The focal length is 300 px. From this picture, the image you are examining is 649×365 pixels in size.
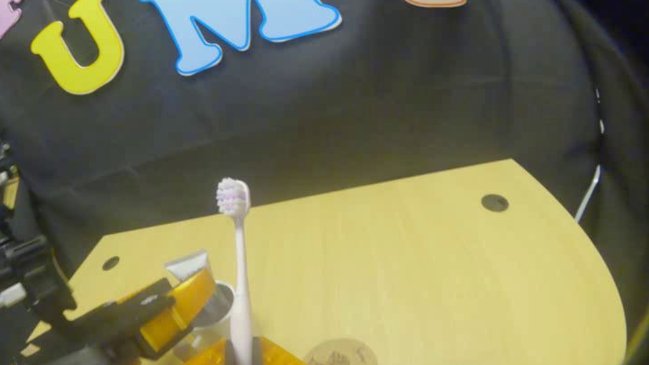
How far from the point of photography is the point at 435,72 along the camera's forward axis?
525 millimetres

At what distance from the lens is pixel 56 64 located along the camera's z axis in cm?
49.8

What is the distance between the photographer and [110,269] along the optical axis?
541 millimetres

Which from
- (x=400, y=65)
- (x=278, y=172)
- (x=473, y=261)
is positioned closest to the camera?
(x=473, y=261)

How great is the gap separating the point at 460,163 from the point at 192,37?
67.6 cm

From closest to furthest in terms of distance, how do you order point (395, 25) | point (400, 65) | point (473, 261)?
1. point (473, 261)
2. point (395, 25)
3. point (400, 65)

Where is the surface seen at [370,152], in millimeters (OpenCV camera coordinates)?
(105, -75, 642)

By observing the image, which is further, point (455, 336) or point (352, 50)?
point (352, 50)

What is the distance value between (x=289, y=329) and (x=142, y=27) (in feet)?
2.519

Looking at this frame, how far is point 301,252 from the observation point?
1.691ft

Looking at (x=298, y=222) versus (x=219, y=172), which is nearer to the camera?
(x=298, y=222)

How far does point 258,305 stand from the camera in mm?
405

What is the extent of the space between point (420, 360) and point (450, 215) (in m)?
0.329

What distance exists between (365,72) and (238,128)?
31.5cm

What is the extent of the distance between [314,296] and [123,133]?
66.5cm

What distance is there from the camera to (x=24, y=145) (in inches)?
24.09

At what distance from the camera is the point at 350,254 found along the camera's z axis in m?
0.490

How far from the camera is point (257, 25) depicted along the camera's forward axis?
1.635 feet

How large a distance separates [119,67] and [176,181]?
395 mm

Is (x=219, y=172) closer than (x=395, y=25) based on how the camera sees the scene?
No

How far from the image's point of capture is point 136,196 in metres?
0.731

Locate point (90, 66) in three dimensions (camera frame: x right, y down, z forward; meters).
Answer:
(-0.575, -0.391, 0.525)

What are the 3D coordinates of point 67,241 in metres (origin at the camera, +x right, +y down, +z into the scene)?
(-1.066, 0.258, 0.835)
